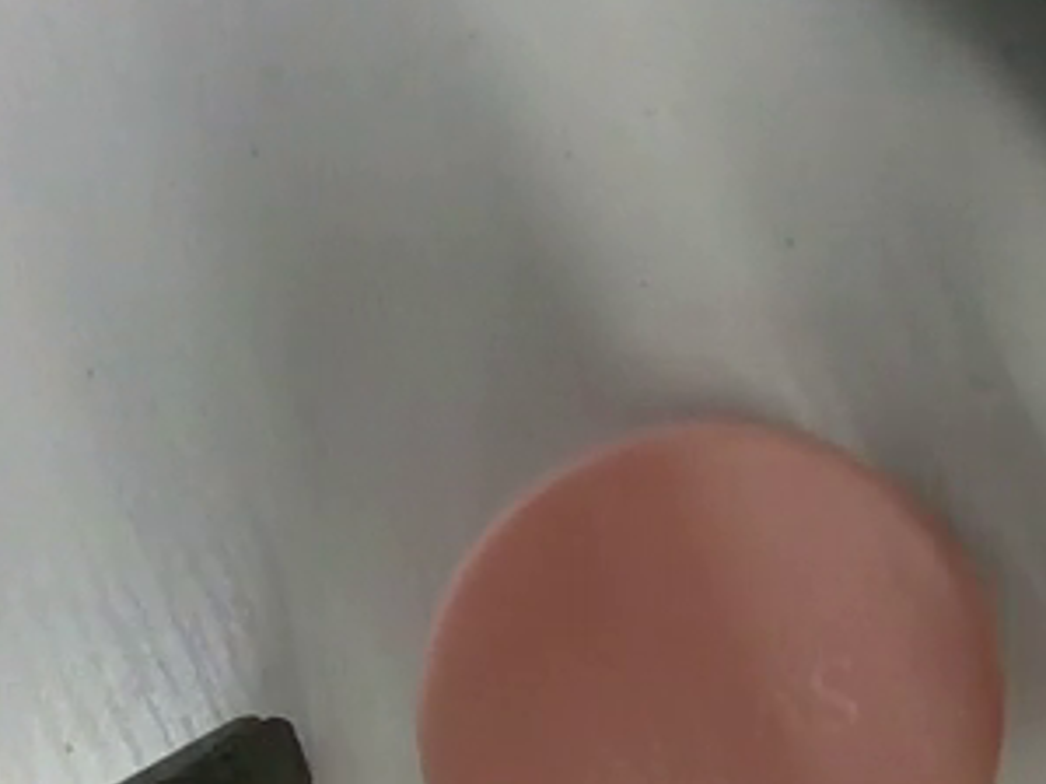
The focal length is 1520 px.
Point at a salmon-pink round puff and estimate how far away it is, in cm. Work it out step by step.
Position in the image: (711, 701)
Edges: (428, 660), (997, 755)
Span in the image = √((997 - 428)² + (755 - 660)²) = 577 px
Physical span ≈ 5.4 cm
Distance from the camera = focal length · physical span / span in the image = 1520 · 5.4 / 577 = 14.2 cm
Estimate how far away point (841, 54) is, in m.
0.149
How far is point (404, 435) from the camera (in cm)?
15.2
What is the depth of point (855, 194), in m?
0.151
